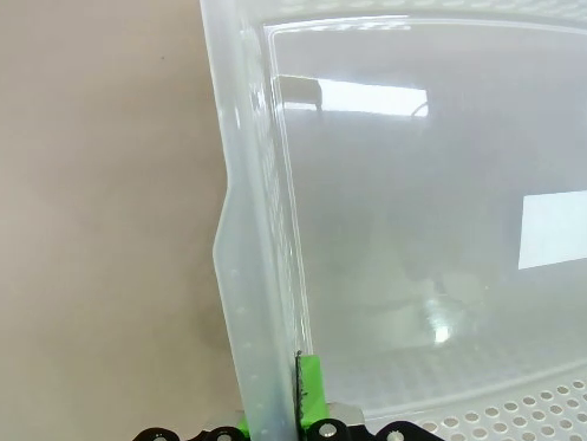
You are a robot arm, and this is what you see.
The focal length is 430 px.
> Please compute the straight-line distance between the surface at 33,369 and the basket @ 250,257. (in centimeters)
~20 cm
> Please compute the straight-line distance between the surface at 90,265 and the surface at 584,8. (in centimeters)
~26 cm
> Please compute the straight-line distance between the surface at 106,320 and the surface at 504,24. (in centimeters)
~24 cm
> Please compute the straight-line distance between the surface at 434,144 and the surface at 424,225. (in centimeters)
~4 cm
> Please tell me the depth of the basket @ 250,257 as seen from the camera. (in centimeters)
~10 cm
